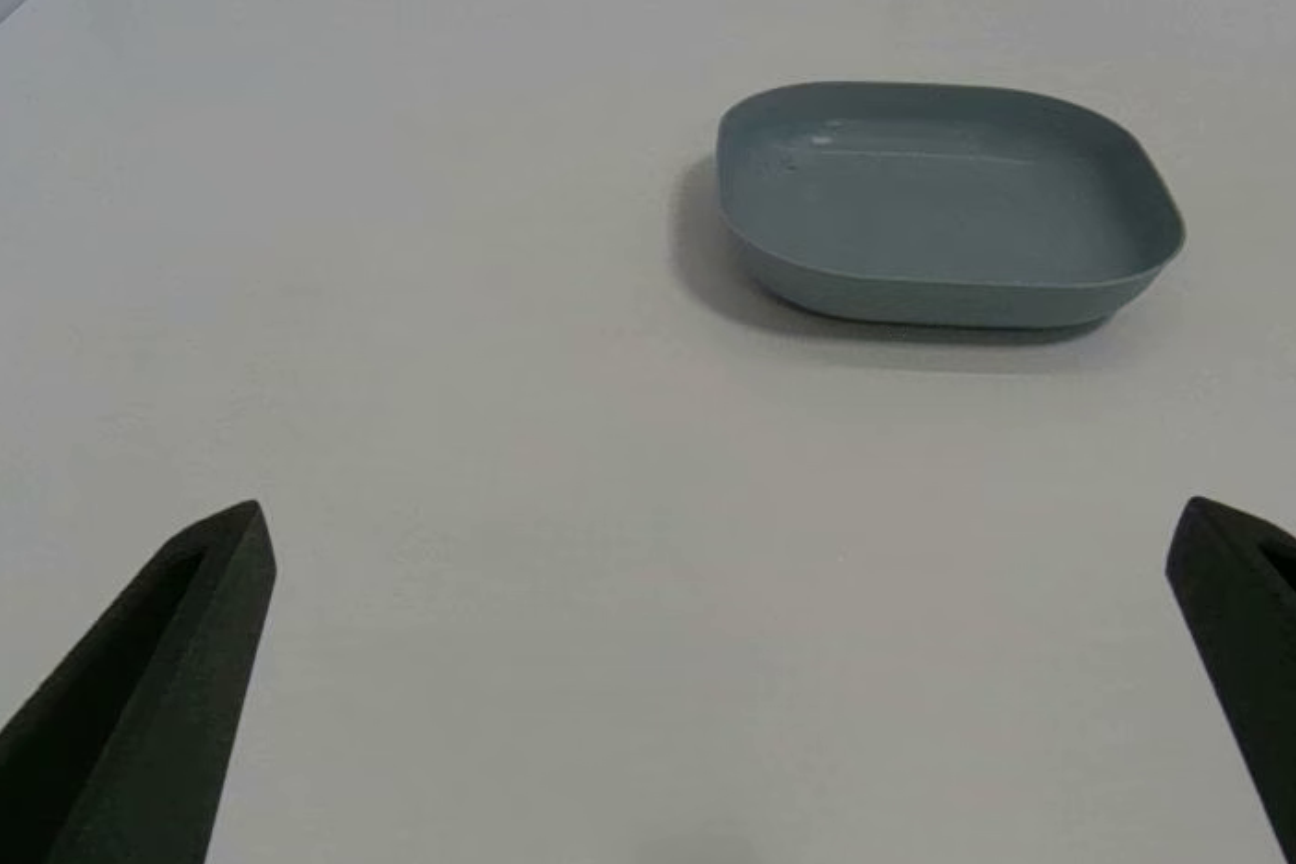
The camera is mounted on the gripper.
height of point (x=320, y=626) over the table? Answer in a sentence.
Its height is 0.0 centimeters.
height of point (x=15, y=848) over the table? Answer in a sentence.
Its height is 11.3 centimeters.
